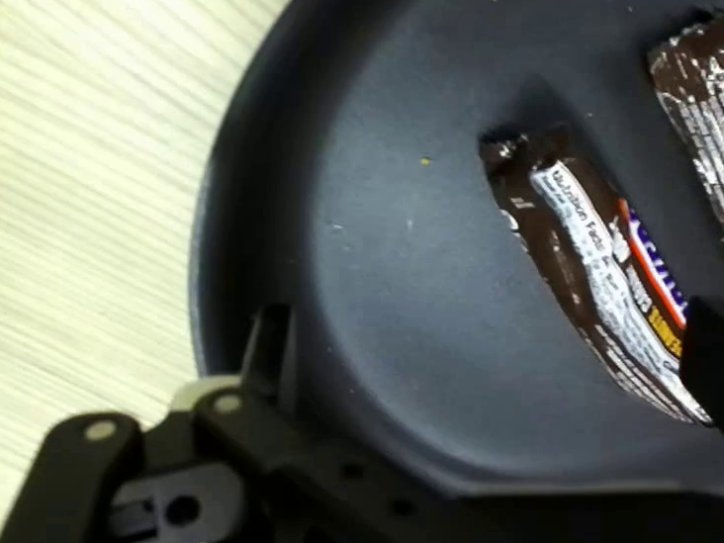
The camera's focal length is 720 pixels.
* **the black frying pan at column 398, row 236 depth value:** 25.2 cm
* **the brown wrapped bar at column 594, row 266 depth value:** 22.7 cm
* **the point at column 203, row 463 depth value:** 10.5 cm
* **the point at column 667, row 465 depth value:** 29.3 cm
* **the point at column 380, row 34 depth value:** 21.8 cm
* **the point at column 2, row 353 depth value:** 28.1 cm
